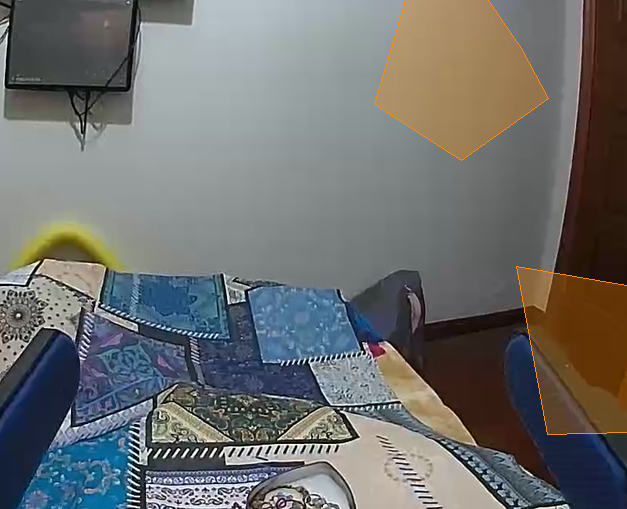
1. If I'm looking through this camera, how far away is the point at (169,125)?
~1.53 meters
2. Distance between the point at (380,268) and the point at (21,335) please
~1.47 meters
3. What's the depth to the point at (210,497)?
~0.47 meters
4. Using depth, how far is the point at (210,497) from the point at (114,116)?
~1.30 meters
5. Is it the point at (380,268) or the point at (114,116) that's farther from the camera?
the point at (380,268)
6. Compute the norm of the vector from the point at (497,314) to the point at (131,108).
~1.81 meters
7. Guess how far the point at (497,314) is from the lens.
~2.31 meters
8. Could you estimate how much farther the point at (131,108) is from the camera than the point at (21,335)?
~0.77 meters
